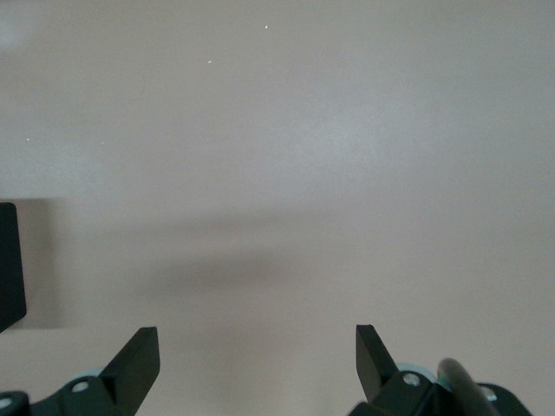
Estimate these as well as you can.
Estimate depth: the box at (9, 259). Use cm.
59.5
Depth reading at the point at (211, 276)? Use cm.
62.3
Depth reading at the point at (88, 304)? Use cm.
64.0
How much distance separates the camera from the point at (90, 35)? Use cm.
57.9
